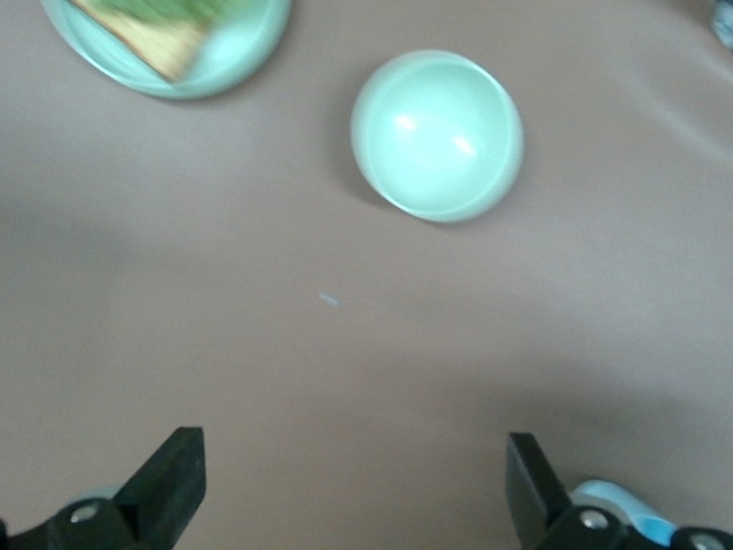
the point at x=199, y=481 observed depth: 15.3 cm
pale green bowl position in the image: x=436, y=135
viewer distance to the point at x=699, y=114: 48.6 cm
